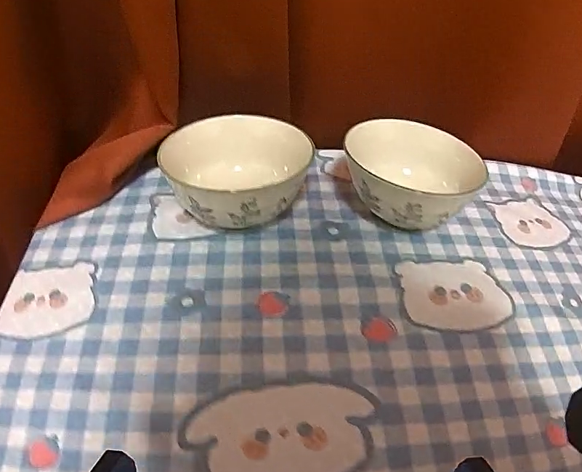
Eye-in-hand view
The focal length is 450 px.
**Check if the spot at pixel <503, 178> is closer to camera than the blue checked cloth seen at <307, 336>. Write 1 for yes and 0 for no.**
0

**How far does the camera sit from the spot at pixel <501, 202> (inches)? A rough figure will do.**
That's 18 in.

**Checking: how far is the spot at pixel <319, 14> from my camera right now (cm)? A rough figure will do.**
I'd estimate 38 cm.

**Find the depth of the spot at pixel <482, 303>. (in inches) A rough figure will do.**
Somewhere near 13 in.

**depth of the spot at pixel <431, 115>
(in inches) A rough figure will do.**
Looks like 18 in.

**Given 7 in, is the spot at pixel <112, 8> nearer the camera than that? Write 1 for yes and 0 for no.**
0

